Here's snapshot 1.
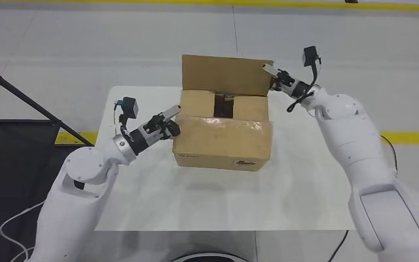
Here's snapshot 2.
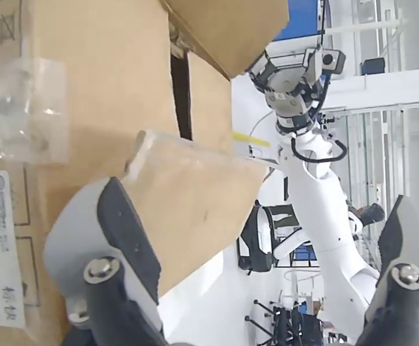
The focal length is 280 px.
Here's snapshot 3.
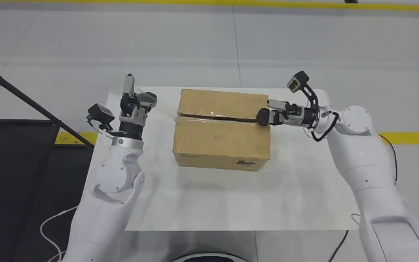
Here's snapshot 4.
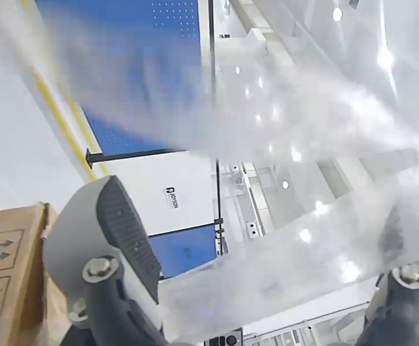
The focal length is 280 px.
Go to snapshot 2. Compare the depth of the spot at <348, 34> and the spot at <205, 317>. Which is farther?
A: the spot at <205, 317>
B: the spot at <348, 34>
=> B
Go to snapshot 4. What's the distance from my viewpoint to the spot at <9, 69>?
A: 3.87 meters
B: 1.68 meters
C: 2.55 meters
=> B
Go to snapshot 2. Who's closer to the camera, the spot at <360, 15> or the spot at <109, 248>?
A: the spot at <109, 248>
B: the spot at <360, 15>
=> A
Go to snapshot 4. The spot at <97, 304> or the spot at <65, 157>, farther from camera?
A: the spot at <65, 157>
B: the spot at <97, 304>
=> A
